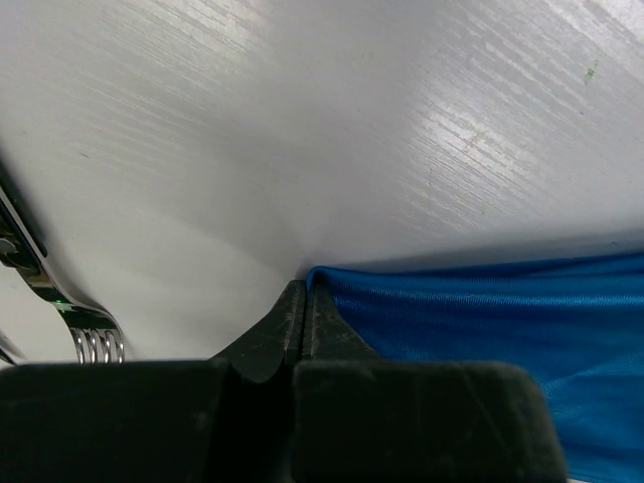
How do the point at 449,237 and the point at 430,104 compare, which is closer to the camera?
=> point at 430,104
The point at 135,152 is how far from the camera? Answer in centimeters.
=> 11.2
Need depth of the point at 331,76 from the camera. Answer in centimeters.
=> 9.3
